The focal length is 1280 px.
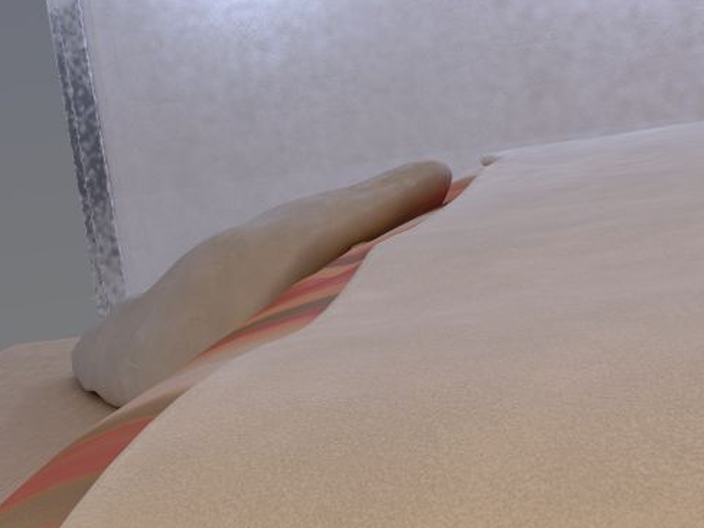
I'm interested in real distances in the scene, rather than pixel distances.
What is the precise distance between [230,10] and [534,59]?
0.81 metres

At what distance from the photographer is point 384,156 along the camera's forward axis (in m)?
3.36

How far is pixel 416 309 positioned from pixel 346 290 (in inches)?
3.6

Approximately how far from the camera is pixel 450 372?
43 centimetres

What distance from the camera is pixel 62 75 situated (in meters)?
3.50

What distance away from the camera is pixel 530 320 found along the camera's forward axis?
489 mm

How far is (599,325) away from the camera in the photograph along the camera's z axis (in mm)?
459

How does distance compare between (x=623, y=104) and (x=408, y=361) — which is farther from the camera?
(x=623, y=104)

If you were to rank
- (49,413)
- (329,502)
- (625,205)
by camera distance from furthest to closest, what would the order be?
(49,413) → (625,205) → (329,502)

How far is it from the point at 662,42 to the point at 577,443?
9.77 ft

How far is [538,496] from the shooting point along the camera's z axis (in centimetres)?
35

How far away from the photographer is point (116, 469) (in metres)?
0.40

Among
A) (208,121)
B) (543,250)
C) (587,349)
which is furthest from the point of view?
(208,121)

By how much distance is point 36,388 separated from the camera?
5.56ft

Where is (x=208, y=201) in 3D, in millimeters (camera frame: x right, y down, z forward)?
(-391, -171, 3470)

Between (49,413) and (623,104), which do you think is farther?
(623,104)

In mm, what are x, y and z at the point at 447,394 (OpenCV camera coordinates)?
(30, 41, 407)

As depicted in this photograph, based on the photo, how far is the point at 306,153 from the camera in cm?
340

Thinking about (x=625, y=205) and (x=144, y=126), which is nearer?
(x=625, y=205)

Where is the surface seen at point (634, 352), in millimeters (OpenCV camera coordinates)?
(91, 29, 416)

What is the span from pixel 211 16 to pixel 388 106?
21.1 inches

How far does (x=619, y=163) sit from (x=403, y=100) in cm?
205

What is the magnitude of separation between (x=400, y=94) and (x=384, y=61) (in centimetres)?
10
